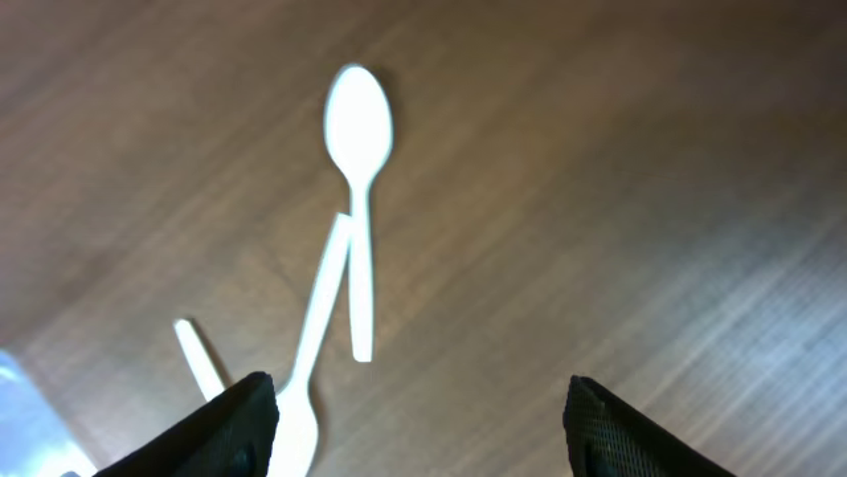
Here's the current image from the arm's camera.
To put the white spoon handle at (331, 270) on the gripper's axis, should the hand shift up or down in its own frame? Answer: Down
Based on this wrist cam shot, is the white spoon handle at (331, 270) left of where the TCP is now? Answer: Yes
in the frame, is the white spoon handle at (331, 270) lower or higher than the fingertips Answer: Higher
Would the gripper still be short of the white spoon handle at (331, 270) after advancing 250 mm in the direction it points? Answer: No
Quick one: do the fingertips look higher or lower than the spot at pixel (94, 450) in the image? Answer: Higher
